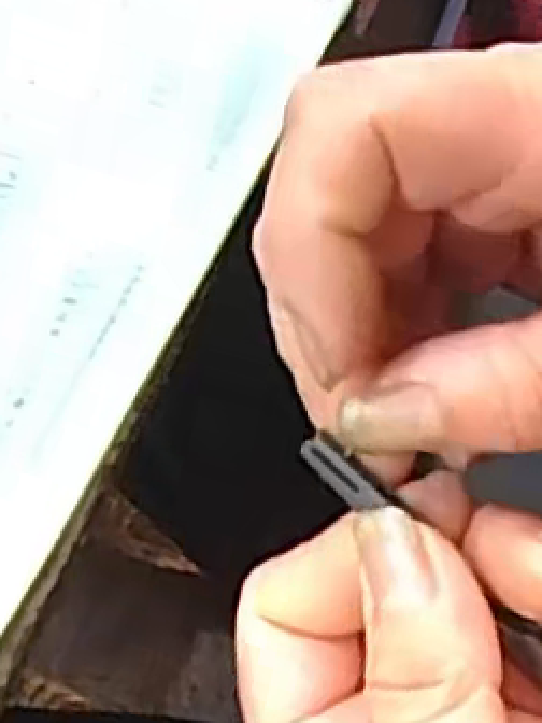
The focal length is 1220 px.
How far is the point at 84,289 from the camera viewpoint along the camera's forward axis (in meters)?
0.252

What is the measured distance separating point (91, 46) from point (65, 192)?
0.039 meters

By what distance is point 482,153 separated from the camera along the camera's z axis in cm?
18.1

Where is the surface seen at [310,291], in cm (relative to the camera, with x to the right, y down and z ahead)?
(0.6, -1.1, 18.3)

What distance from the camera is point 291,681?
21.9cm

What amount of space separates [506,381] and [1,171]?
0.398 feet

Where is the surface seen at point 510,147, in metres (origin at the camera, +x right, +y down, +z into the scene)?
(0.035, -0.031, 0.180)

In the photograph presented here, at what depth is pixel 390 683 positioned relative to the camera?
0.197 meters

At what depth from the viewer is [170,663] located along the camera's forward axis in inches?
33.68

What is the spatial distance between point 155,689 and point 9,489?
0.646m

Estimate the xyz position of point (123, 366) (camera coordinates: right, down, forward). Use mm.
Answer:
(-31, 1, 250)

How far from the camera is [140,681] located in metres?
0.848

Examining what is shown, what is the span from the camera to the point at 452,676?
0.192m

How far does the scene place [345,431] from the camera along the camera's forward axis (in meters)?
0.205

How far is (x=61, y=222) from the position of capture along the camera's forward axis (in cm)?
25.7

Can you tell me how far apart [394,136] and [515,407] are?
0.049m

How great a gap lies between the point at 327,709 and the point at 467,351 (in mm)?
68
